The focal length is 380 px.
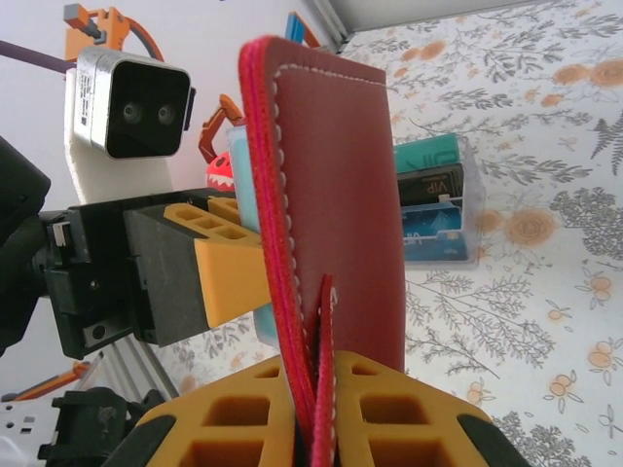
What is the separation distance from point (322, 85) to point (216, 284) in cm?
8.8

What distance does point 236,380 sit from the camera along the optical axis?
76mm

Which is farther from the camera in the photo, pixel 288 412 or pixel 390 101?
pixel 390 101

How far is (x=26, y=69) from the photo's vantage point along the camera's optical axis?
0.542m

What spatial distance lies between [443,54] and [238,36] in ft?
1.250

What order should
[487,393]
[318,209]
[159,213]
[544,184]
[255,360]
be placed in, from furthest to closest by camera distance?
1. [255,360]
2. [544,184]
3. [487,393]
4. [159,213]
5. [318,209]

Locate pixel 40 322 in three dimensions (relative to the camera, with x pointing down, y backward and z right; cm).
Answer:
(15.0, -63.2, -45.3)

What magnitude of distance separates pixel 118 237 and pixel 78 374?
2.247ft

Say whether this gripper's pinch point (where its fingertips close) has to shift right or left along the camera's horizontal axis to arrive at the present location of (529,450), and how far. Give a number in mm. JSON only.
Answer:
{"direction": "right", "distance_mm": 158}

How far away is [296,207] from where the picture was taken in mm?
73

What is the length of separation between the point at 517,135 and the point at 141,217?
41.2 centimetres

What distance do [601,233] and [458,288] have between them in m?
0.126

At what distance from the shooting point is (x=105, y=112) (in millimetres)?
155

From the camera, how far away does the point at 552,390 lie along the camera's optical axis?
288 millimetres

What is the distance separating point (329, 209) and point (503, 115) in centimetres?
44.4

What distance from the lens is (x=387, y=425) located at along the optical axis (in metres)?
0.061

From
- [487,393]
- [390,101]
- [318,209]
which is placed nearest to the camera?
[318,209]

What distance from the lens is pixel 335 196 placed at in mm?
90

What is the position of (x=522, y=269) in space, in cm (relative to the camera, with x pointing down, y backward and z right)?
(3.4, -34.6, 19.1)

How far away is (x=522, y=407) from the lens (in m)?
0.293

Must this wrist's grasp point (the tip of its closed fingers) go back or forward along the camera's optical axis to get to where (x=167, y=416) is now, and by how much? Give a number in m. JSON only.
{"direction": "back", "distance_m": 0.030}

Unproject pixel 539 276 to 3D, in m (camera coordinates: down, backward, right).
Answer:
(0.039, -0.335, 0.200)

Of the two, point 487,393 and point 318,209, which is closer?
point 318,209

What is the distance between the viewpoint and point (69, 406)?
39.0 centimetres

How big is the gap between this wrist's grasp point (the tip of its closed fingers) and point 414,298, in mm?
321

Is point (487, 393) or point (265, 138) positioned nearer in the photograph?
point (265, 138)

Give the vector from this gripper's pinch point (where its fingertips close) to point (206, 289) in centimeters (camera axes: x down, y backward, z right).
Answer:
(-1.3, -5.1, -4.0)
